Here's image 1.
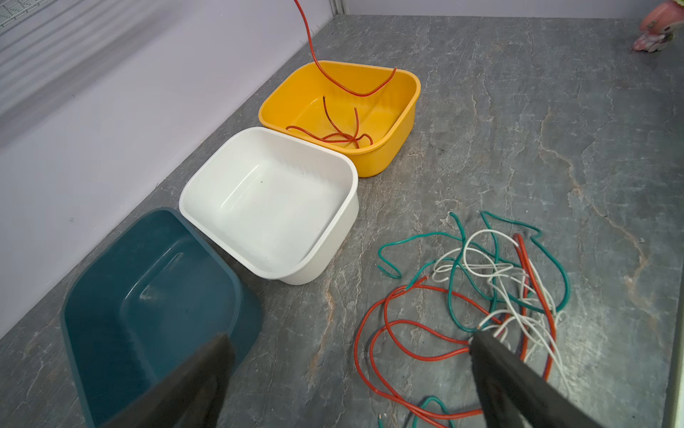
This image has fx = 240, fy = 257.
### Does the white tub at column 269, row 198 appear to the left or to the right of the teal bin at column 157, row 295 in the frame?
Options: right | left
right

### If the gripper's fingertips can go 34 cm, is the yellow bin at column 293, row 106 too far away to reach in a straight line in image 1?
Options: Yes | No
Yes

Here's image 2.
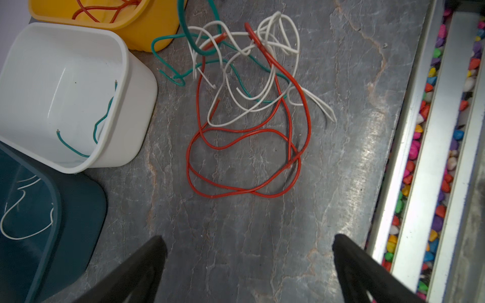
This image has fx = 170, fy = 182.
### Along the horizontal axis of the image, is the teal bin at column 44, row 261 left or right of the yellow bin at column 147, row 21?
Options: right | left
left

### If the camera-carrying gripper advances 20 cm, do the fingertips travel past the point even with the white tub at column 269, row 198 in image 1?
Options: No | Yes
No

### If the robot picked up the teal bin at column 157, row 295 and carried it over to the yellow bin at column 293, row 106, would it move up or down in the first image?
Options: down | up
up

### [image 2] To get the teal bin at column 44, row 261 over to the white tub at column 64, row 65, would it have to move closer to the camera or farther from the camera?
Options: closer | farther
farther

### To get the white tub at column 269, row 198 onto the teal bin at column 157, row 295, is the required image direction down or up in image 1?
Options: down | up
down

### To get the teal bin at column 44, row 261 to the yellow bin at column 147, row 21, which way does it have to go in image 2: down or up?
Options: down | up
up

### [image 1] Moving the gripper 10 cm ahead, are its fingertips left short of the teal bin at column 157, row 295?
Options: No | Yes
Yes

